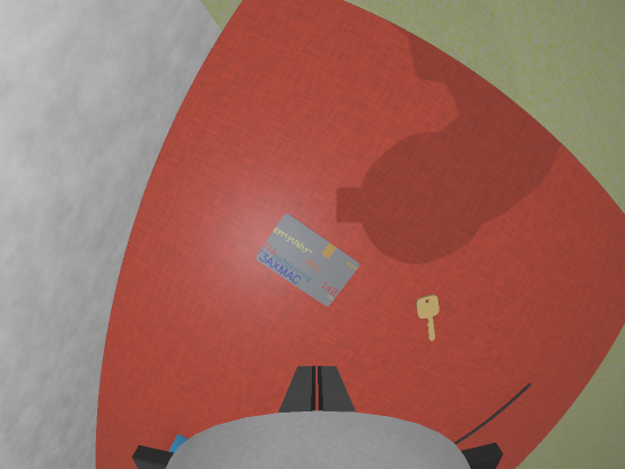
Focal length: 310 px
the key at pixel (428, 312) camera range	29.8 cm
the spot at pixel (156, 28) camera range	34.5 cm
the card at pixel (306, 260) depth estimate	29.5 cm
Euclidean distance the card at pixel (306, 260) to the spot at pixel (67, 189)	35.3 cm
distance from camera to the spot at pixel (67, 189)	34.1 cm
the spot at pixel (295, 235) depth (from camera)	29.1 cm
